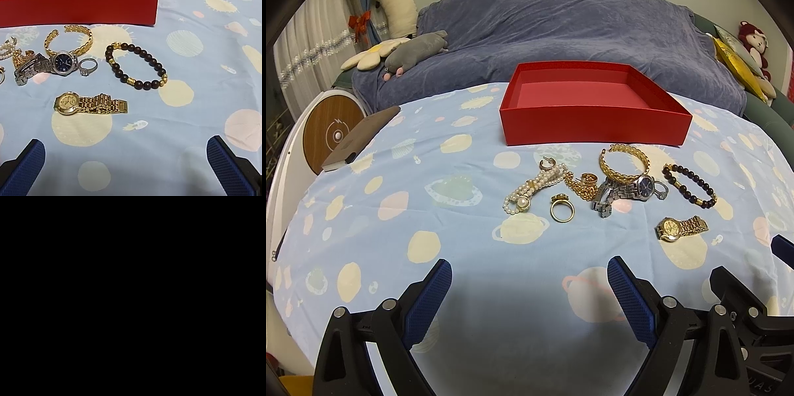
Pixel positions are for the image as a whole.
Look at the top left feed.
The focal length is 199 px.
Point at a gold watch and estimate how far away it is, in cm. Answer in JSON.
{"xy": [90, 104], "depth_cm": 16.9}
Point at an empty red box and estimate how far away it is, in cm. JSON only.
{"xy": [75, 7], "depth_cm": 23.4}
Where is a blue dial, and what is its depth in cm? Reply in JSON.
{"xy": [63, 62], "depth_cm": 19.4}
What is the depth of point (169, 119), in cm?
16.7
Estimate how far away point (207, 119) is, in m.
0.166
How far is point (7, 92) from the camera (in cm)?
18.1
